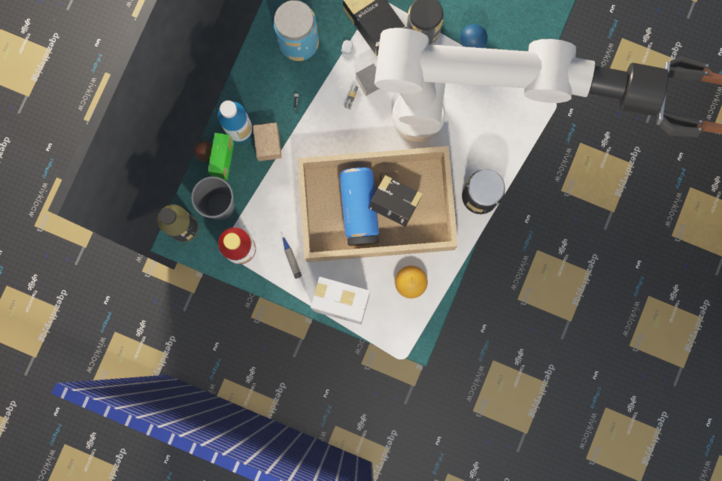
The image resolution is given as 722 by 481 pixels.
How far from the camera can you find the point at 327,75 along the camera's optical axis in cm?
203.4

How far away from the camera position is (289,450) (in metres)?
2.218

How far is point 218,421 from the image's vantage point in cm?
220.3

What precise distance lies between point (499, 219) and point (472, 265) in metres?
0.153

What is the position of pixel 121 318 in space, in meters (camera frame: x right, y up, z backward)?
(-0.679, -0.221, -2.779)

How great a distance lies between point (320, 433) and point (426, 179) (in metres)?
1.022

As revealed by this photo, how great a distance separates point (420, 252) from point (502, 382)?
35.43 inches

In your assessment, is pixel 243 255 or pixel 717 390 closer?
pixel 243 255

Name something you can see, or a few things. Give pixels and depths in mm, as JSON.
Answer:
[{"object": "jar", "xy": [426, 18], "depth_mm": 1936}, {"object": "box", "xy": [220, 155], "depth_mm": 1943}]

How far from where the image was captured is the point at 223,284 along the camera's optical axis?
2.789 meters

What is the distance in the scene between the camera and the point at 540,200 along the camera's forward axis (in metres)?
2.815

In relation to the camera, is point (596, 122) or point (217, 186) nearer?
point (217, 186)

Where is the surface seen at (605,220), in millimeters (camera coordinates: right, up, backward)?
(699, 57, -2807)

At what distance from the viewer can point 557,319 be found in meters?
2.773

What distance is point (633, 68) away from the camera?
1661mm

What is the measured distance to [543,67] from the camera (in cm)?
166.9

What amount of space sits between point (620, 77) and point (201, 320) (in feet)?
4.947
